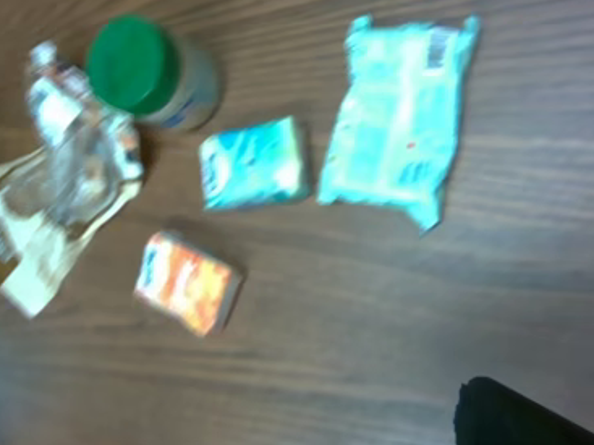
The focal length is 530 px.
1. Relative to the camera, is pixel 152,350 farther off than pixel 585,162? True or false?
True.
2. Work out how far pixel 156,39 is from the camera's viewpoint.
32.8 cm.
3. What depth does the camera see pixel 83,186 at?
41.0 cm.
4. Report the depth value at pixel 504,212.
33.6 cm.
5. What is the depth value of pixel 428,426?
34.7 cm.
6. Distance of pixel 99,78 from the lens?
34.2 cm.
